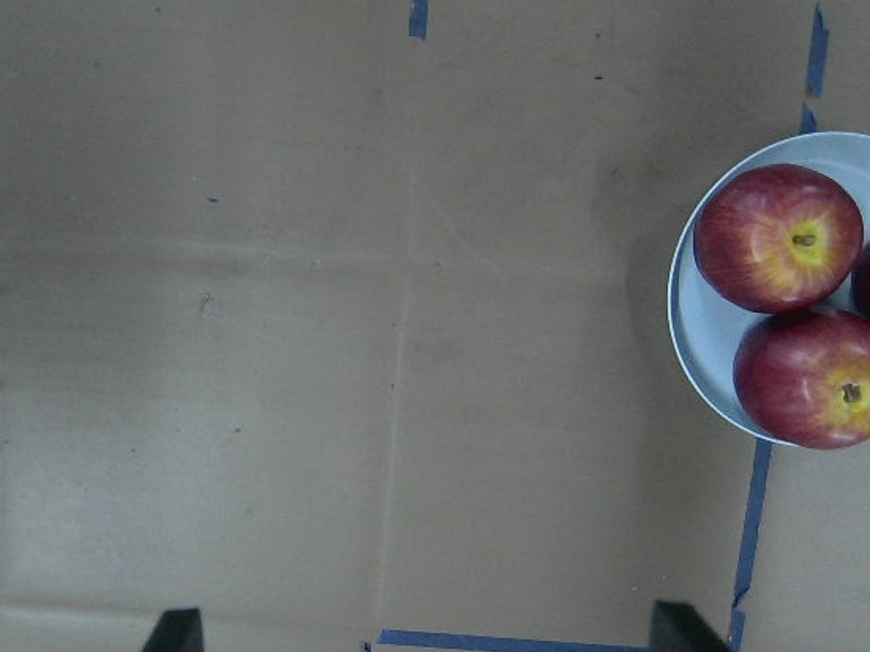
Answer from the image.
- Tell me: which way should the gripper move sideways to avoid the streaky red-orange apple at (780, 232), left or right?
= left
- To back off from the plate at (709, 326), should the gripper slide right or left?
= left
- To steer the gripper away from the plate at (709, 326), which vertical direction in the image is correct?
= down
